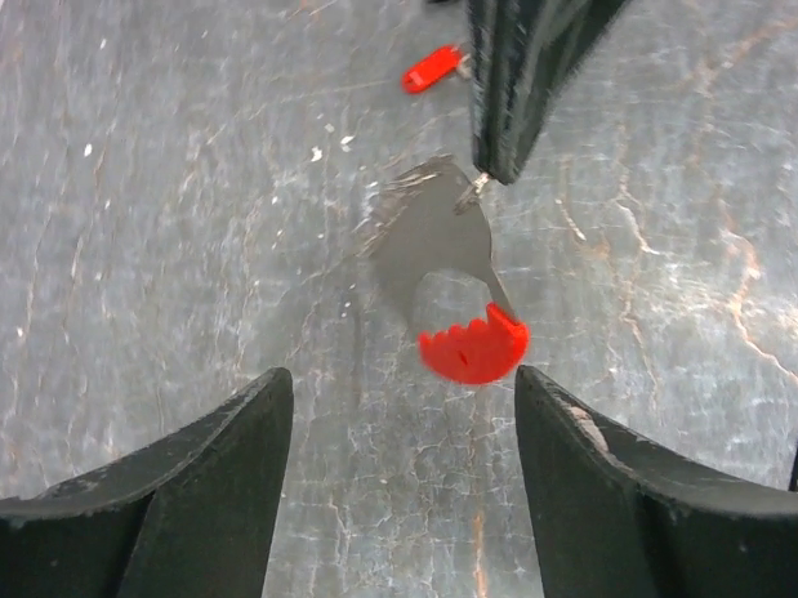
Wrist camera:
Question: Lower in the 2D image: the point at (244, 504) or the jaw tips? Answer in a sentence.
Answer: The point at (244, 504) is lower in the 2D image.

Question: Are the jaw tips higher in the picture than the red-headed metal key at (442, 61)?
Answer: No.

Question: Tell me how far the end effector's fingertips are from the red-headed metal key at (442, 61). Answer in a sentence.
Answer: Measured from the fingertips, the red-headed metal key at (442, 61) is 326 millimeters away.

